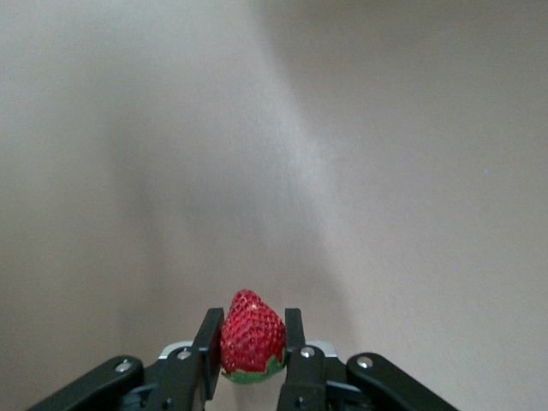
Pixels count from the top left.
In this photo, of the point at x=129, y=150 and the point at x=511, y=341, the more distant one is the point at x=129, y=150.
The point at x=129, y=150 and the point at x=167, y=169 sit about 3.6 centimetres from each other.
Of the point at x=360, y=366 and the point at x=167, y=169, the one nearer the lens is the point at x=360, y=366.
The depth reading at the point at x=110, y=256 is 21.9 centimetres.
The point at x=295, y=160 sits 21.9 centimetres from the camera.
